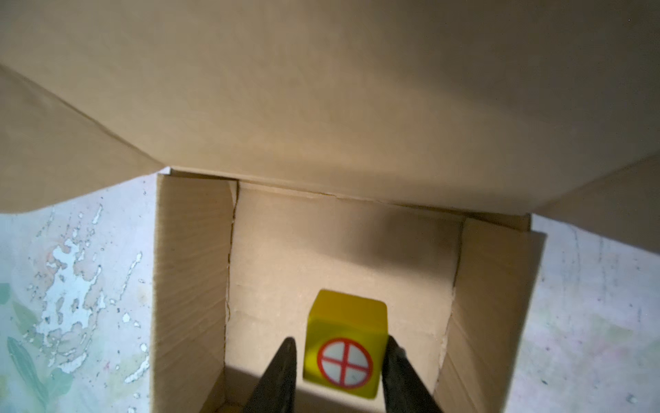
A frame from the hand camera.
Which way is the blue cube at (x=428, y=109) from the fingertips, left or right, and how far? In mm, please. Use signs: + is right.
Not in frame.
Estimate how far the yellow cube at (x=346, y=318) sits to the left or right of the gripper tips. In mm, please. Count right as positive.
5
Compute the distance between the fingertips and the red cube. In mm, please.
No red cube in this image.
